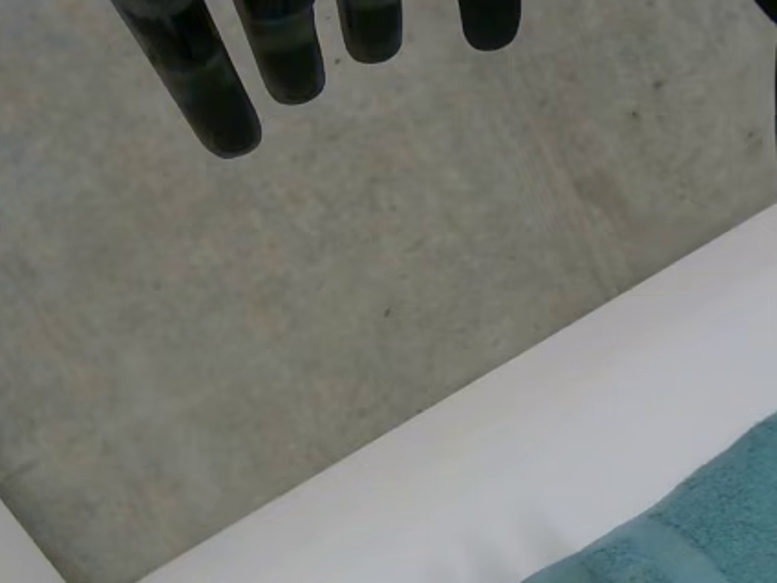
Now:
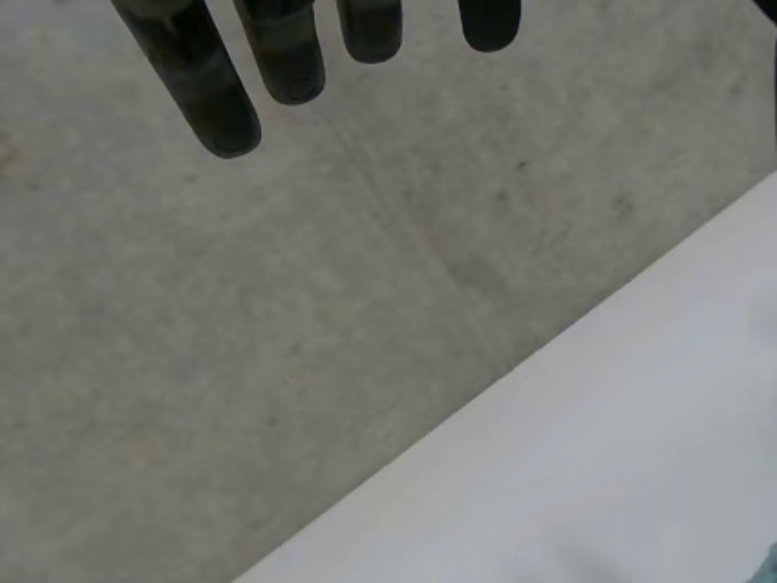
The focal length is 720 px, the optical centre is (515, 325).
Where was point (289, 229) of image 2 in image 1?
[424, 124]
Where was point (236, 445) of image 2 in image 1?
[352, 331]
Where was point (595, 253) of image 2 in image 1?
[720, 184]
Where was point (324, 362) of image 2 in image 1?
[443, 261]
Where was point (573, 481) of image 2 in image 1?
[702, 386]
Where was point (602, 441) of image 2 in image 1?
[732, 354]
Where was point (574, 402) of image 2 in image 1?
[698, 320]
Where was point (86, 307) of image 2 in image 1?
[227, 179]
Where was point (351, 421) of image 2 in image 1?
[463, 322]
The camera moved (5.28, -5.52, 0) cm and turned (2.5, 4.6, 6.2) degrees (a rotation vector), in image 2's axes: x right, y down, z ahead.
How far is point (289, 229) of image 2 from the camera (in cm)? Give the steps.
Same point in image 1: (424, 124)
Lens distortion: small
With the camera's turn undone = (424, 124) rotated by (-2.5, -4.6, -6.2) degrees = (346, 169)
Parallax in y = 169 - 229 = -60 px
Pixels from centre = 169 - 325 = -156 px
Depth = (focal length * move down - pixels from centre * move ahead) / parallax = (720 * (-5.52) - (-156) * 0) / (-60) = (-3974.4 - 0) / (-60) = -3974.4 / (-60) = 66.2 cm
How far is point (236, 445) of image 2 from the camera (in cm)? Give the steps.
Same point in image 1: (352, 331)
Lens distortion: small
With the camera's turn undone = (352, 331) rotated by (-2.5, -4.6, -6.2) degrees = (293, 384)
Parallax in y = 384 - 445 = -61 px
Pixels from centre = 384 - 325 = 59 px
Depth = (focal length * move down - pixels from centre * move ahead) / parallax = (720 * (-5.52) - 59 * 0) / (-61) = (-3974.4 - 0) / (-61) = -3974.4 / (-61) = 65.2 cm
